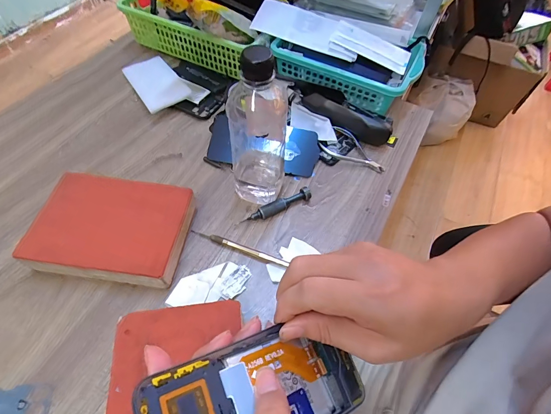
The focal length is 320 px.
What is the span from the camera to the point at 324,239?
0.396m

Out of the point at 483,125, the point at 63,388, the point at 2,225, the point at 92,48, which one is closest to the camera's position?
the point at 63,388

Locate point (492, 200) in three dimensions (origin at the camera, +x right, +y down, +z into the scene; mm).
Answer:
(921, -27, 1346)

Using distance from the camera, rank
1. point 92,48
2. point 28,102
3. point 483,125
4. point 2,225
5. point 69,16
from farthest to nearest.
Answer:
1. point 69,16
2. point 92,48
3. point 483,125
4. point 28,102
5. point 2,225

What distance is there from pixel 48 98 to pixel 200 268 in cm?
39.1

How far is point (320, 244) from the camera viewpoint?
1.288ft

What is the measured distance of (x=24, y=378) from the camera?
302mm

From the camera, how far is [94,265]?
12.81 inches

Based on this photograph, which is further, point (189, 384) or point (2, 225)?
point (2, 225)

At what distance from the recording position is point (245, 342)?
0.227 metres

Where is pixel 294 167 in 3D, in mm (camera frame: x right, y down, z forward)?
(27, -56, 449)

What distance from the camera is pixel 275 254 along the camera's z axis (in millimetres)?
381

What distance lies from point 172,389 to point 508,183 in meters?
1.658

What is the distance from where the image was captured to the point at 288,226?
399 millimetres

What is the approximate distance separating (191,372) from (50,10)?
2533mm

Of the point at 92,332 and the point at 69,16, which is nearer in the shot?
the point at 92,332

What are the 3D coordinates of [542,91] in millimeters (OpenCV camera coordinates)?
(1439, -620, 1709)

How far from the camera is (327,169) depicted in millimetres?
458

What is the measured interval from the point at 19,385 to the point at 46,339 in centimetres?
4.1

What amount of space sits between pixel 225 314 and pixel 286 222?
0.143 m

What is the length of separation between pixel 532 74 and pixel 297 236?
1.506 m

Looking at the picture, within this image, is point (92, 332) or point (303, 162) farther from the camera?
point (303, 162)

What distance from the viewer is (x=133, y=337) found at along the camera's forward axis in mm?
288
